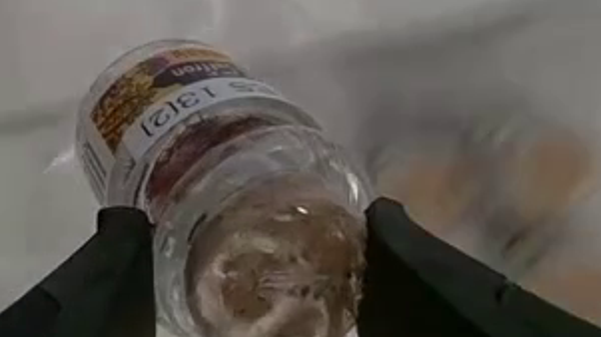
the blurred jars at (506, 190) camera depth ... 29.8 cm
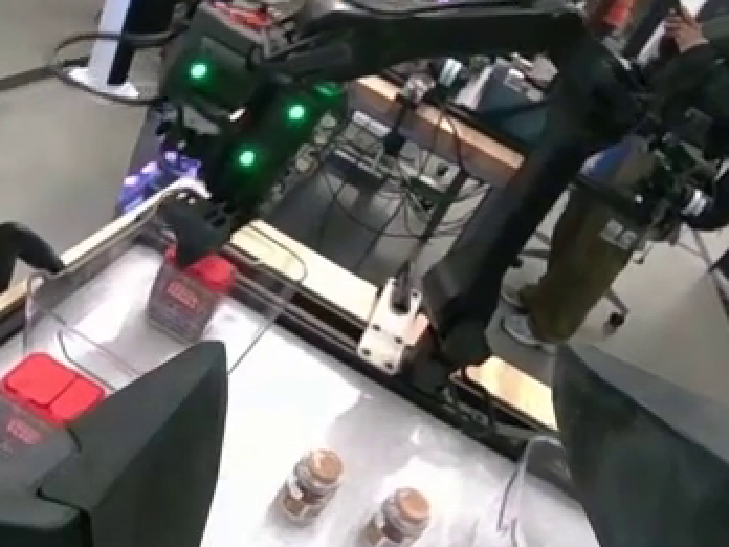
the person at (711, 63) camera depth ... 195.3 cm
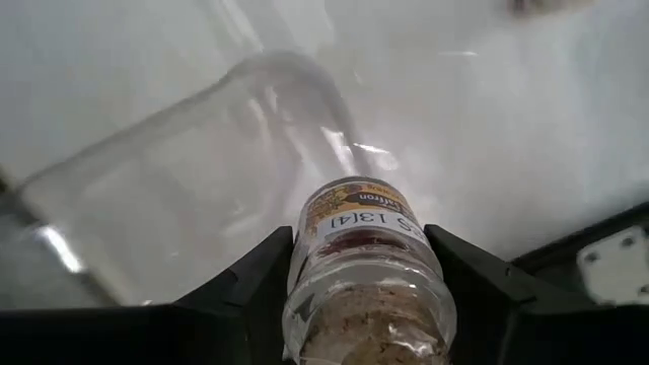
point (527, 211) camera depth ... 28.4 cm
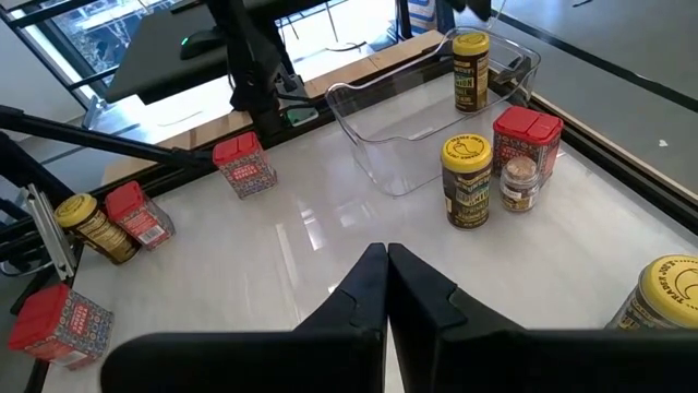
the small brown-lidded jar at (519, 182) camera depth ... 38.7 cm
